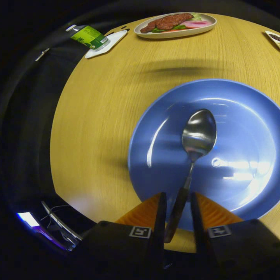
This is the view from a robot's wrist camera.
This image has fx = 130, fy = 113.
- Tell me the distance from the camera to pixel (139, 115).
- 189mm
- Which object lies further away from the lens, the metal spoon at (198, 134) or the wooden table at (94, 117)?
- The wooden table
- As seen in the photo, which lies farther from the camera: pixel (250, 135) or pixel (226, 78)?
- Pixel (226, 78)
- how far between the blue plate at (262, 128) and the metal spoon at (198, 134)
- 86mm
- what's the real distance the wooden table at (94, 117) to pixel (148, 132)
- 136mm
